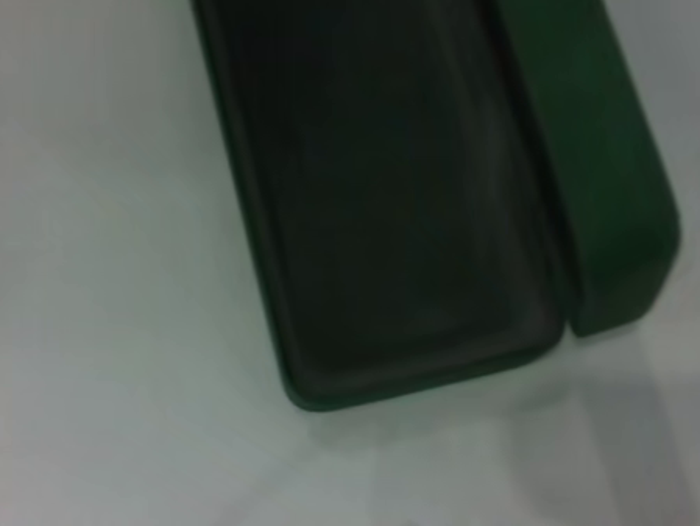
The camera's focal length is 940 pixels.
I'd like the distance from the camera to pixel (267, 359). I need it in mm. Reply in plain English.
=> I'd say 219mm.
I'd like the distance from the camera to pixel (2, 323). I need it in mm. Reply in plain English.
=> I'd say 216mm.
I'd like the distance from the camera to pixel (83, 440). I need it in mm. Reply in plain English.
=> I'd say 209mm.
